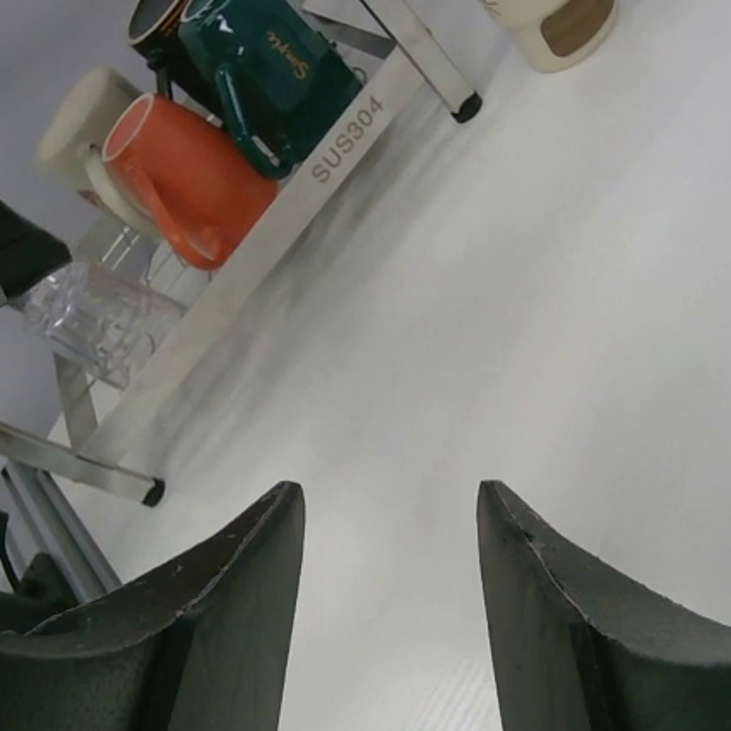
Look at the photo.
Prompt: Fingertips to the dark mug at pixel column 278, row 74: how far?
A) 38.0 cm B) 25.7 cm
Response: A

Prompt: the orange mug at pixel column 184, row 166 less than 70 cm from the end effector fingertips
A) Yes B) No
Response: A

